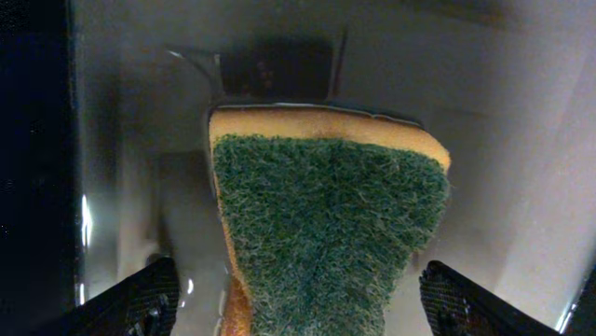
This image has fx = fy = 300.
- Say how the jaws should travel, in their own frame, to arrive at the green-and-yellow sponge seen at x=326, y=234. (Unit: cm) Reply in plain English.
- Should be 0.8 cm to the right, 2.1 cm up and 0.6 cm back.
